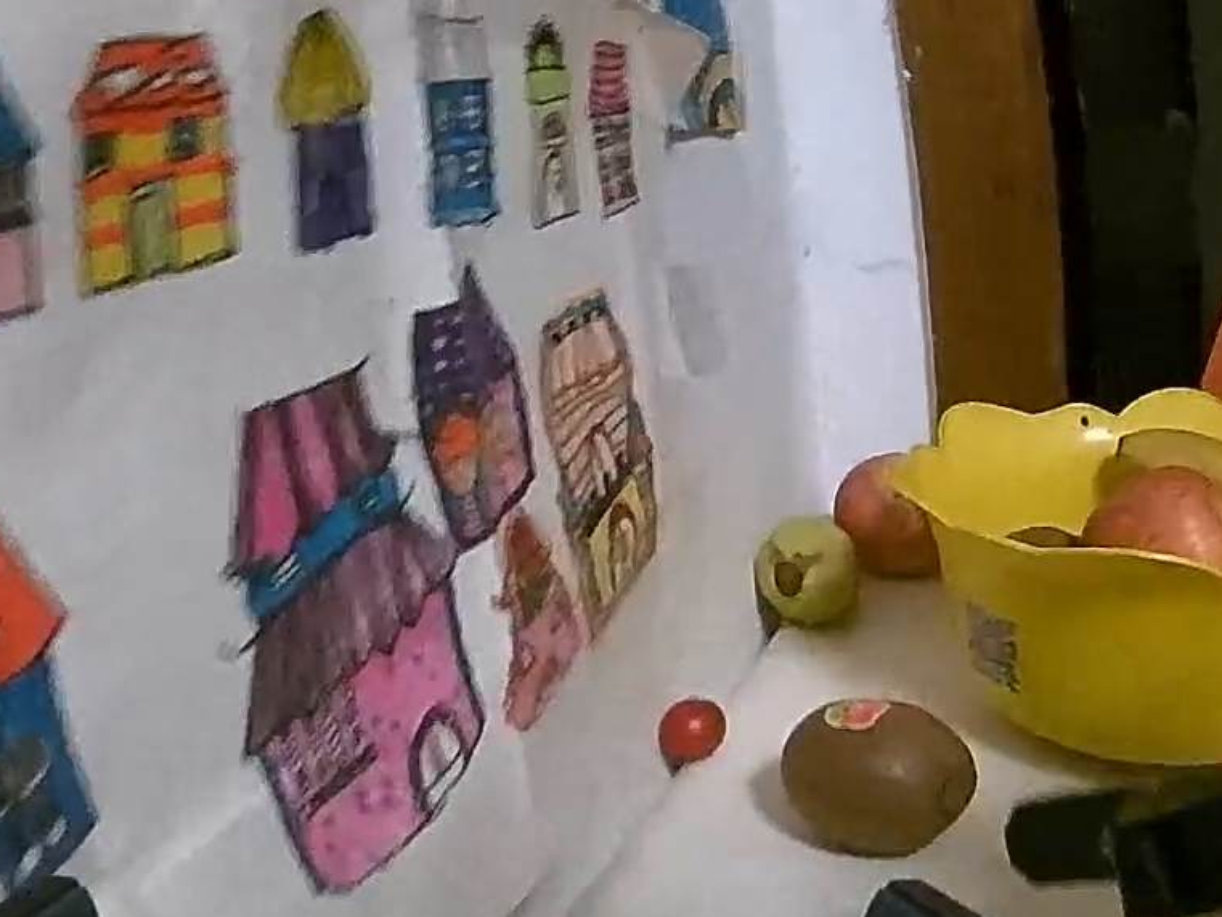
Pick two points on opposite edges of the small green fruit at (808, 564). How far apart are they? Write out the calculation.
Real size: about 5.6 cm
Endpoints: (808, 516), (808, 631)
Size in the image = 631 - 516 = 115 px
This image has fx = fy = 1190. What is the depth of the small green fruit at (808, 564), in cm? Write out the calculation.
Distance from the camera = focal length * real size / size in the image = 1190 * 5.6 / 115 = 57.9 cm
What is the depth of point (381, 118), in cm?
26.7
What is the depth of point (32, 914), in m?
0.118
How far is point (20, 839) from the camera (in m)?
0.197
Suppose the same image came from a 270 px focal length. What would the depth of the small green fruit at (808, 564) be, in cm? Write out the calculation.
Distance from the camera = focal length * real size / size in the image = 270 * 5.6 / 115 = 13.1 cm
